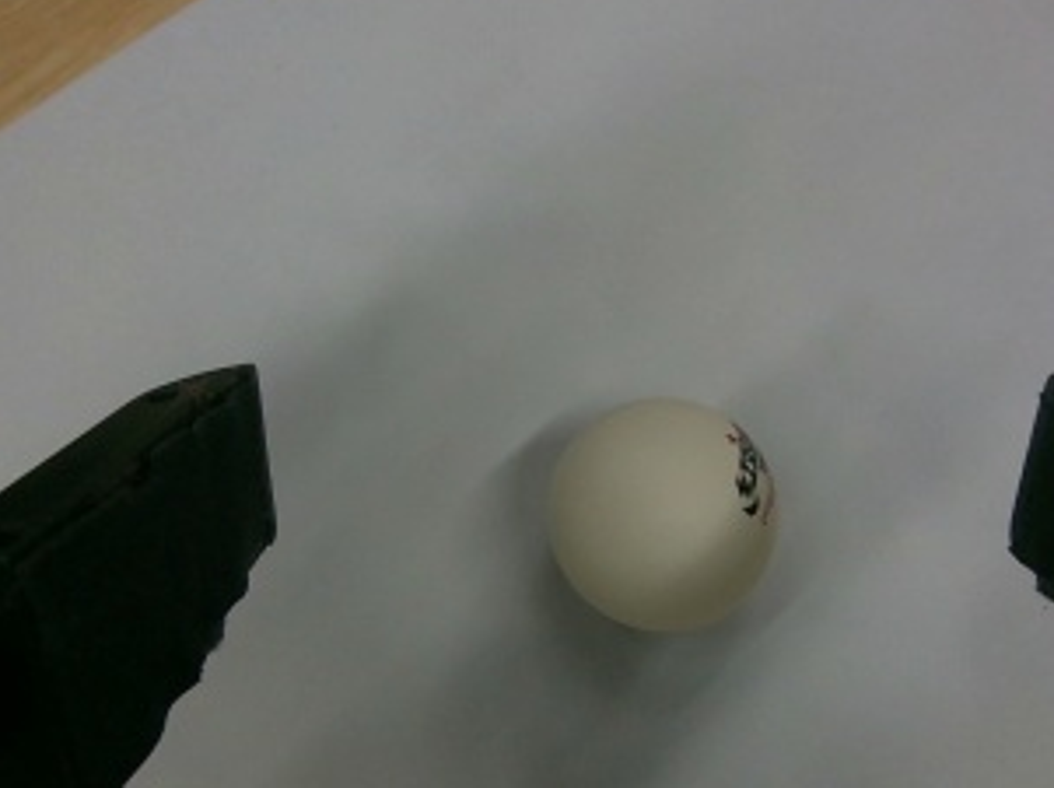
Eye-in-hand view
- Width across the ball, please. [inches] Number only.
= 1.5
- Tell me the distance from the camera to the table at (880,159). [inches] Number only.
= 7.0
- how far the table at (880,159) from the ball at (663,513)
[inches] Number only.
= 4.4
